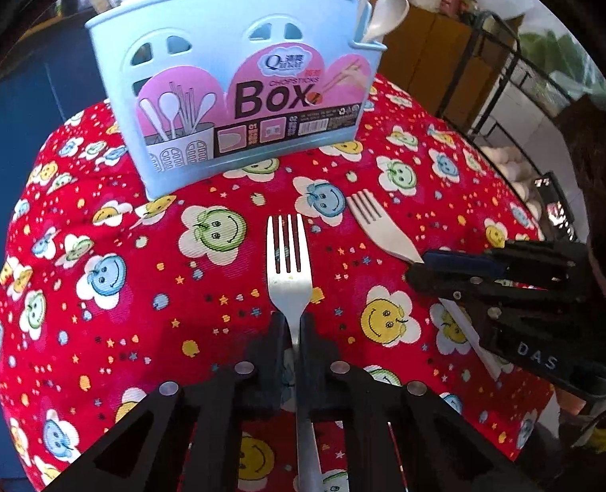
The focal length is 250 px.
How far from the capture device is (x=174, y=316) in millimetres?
113

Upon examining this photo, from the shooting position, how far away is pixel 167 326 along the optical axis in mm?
109

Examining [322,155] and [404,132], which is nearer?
[322,155]

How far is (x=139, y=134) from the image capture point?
4.22 inches

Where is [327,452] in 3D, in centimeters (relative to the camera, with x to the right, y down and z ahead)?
(1.3, 9.9, 8.7)

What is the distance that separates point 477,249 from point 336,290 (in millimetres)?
129

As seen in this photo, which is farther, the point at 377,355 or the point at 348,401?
the point at 377,355

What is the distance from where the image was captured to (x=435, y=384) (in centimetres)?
11.0

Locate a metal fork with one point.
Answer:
(289, 270)

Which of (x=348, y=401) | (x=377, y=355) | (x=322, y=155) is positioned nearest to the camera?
(x=348, y=401)

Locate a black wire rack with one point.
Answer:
(510, 115)

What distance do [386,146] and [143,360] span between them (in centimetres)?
23.4

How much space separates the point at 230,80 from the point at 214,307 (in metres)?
0.12

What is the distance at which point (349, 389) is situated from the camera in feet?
0.21

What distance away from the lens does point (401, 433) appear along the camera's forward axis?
5.3cm

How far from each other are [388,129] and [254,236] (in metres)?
0.21

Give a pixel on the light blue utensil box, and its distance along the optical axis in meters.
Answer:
[236,87], 0.112 meters

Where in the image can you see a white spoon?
(386, 15)

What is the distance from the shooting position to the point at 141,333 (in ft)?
0.34

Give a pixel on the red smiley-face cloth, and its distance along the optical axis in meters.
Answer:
(100, 322), 0.097 meters

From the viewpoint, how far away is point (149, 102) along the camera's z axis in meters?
0.09

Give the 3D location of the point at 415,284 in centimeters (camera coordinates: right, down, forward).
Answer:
(6.9, 2.3, 13.8)
